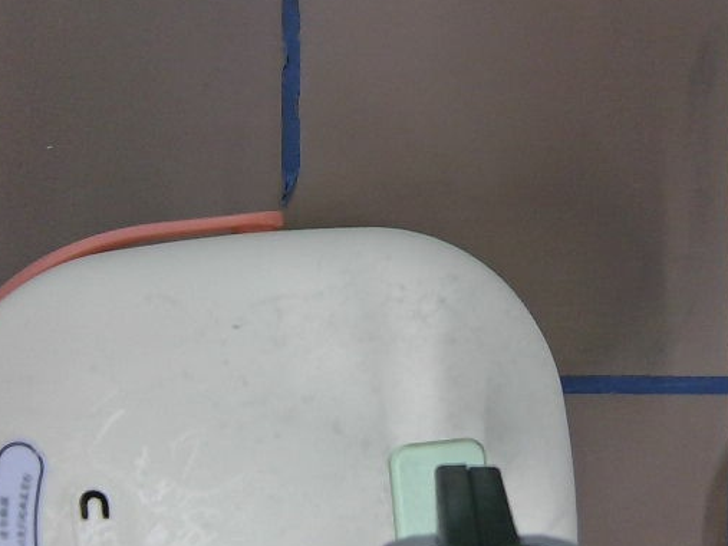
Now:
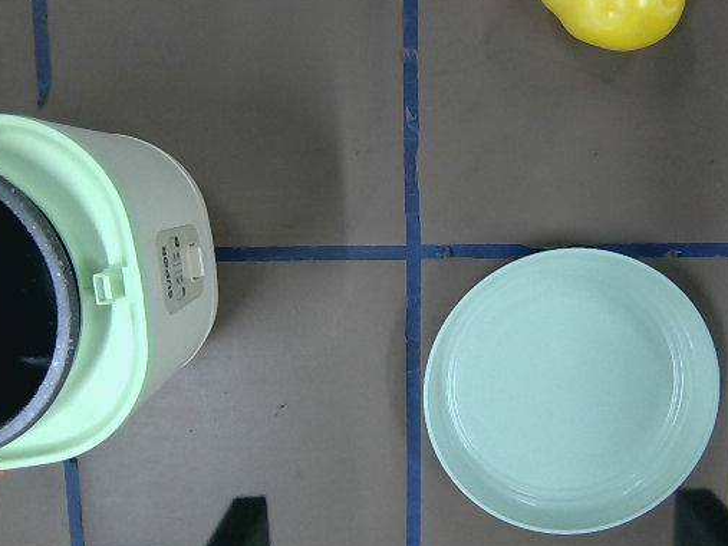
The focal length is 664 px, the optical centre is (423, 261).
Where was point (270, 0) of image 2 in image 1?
[573, 77]
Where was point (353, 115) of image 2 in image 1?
[671, 214]
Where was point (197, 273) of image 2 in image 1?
hidden
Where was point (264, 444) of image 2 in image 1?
out of view
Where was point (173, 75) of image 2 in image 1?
[449, 166]
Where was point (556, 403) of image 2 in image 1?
out of view
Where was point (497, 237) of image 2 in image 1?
out of view
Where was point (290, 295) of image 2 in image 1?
[584, 438]
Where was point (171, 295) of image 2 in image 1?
hidden
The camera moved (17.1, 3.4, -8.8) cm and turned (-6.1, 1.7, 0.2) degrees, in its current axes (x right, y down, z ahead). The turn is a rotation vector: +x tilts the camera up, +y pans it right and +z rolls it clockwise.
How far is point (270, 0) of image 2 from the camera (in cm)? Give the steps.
Match in image 1: (573, 77)
Lens distortion: small
Corrected for the turn = (573, 77) rotated by (6.1, -1.7, -0.2) degrees = (557, -1)
Disparity in x = 557 − 270 = 287 px
Pixels from centre = 557 − 423 = 134 px
Depth = (focal length × move right − pixels from centre × move ahead) ÷ disparity = (664 × 17.1 − 134 × (-8.8)) ÷ 287 = (11354.4 − (-1179.2)) ÷ 287 = 12533.6 ÷ 287 = 43.7 cm
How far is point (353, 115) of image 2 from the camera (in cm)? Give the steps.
Match in image 1: (671, 214)
Lens distortion: small
Corrected for the turn = (671, 214) rotated by (6.1, -1.7, -0.2) degrees = (652, 142)
Disparity in x = 652 − 353 = 299 px
Pixels from centre = 652 − 423 = 229 px
Depth = (focal length × move right − pixels from centre × move ahead) ÷ disparity = (664 × 17.1 − 229 × (-8.8)) ÷ 299 = (11354.4 − (-2015.2)) ÷ 299 = 13369.6 ÷ 299 = 44.7 cm
